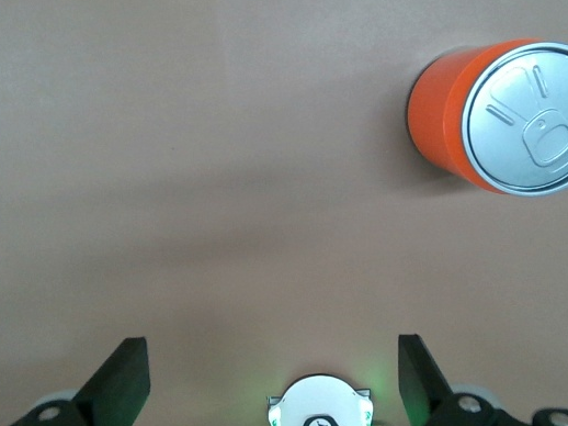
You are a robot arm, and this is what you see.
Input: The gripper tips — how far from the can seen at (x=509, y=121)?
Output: About 391 mm.
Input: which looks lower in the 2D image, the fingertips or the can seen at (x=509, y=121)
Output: The fingertips.
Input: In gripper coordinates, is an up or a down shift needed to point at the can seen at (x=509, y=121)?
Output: Up.
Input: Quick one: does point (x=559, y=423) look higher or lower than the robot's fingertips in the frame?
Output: Lower.
